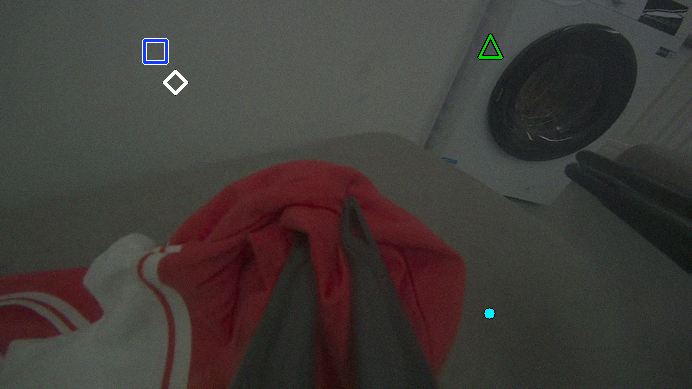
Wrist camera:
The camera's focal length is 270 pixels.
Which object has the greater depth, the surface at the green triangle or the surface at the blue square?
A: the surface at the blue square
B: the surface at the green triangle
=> B
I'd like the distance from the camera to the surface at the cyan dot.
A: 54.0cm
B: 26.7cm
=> B
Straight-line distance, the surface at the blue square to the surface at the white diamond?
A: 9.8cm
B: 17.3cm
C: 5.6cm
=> C
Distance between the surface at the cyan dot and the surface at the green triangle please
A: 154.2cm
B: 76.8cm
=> B
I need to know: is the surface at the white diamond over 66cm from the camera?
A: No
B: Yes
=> A
